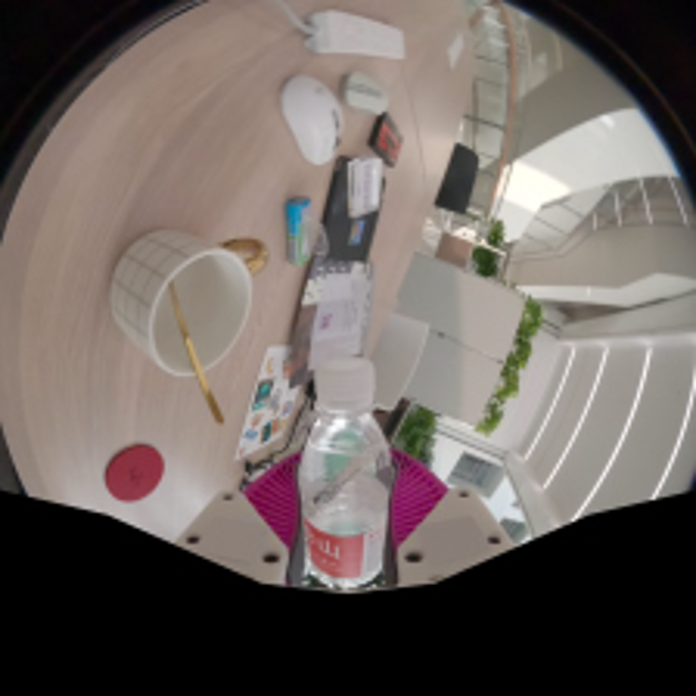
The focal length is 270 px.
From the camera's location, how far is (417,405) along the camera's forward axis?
3.002 m

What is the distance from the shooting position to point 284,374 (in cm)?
43.6

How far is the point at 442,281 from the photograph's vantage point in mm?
2728

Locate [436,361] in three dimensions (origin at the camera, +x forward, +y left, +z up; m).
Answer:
(2.781, -0.921, -0.164)

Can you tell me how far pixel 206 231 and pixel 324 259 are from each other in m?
0.197

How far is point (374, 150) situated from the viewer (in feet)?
1.148

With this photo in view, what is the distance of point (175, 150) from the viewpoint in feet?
0.408

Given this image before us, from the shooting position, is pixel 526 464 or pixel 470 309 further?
pixel 526 464

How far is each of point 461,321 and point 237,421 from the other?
2.700 metres

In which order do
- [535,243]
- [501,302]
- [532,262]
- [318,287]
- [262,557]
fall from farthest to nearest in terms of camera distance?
[532,262] > [535,243] > [501,302] > [318,287] > [262,557]

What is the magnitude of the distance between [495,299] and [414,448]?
6.233ft

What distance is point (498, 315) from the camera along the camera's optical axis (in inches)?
100.09

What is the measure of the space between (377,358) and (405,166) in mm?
717

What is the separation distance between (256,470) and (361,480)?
0.449 m

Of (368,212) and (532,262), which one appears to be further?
(532,262)

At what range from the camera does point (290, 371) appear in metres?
0.421

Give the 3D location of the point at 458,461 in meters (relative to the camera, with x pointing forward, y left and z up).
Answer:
(5.707, -2.593, -2.745)

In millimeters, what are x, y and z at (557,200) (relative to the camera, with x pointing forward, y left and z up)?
(2687, -3185, 2237)

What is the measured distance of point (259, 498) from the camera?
0.094m

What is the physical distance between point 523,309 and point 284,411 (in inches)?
113.26

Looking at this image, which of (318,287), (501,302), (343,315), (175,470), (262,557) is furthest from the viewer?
(501,302)

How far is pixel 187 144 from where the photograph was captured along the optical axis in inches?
5.12

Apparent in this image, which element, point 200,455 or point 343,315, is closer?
point 200,455
